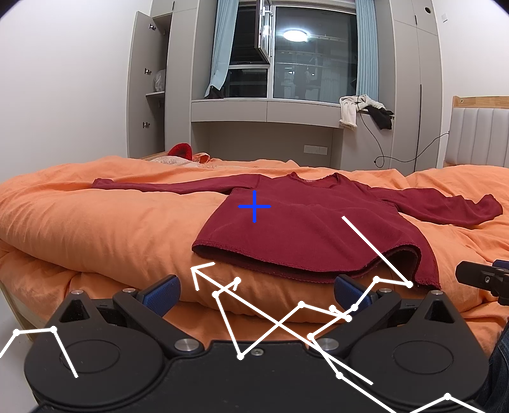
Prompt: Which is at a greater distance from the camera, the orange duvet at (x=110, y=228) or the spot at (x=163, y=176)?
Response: spot at (x=163, y=176)

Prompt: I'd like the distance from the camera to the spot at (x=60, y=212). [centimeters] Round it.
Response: 30

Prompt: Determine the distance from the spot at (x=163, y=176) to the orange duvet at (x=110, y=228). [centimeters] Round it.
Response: 44

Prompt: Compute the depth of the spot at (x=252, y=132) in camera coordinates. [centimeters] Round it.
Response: 245

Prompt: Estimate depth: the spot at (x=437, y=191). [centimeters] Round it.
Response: 52

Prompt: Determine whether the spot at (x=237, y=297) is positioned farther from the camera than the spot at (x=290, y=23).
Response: nope

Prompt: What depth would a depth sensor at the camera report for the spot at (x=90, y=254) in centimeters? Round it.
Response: 28

